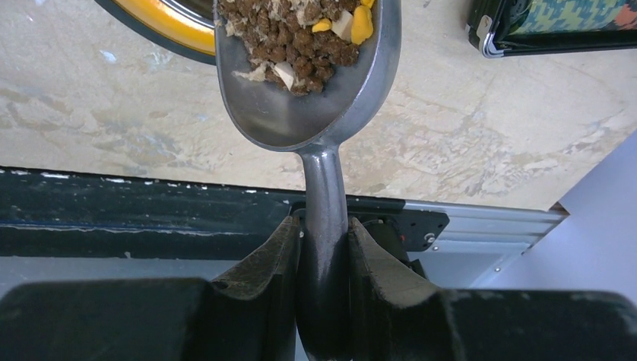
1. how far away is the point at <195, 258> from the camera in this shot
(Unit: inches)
approx. 14.6 in
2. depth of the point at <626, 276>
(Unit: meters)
approx. 0.385 m
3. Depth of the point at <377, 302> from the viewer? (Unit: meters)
approx. 0.062 m
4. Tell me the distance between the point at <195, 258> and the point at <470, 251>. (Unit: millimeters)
approx. 379 mm
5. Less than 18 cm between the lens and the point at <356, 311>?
yes
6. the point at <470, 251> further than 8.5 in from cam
yes
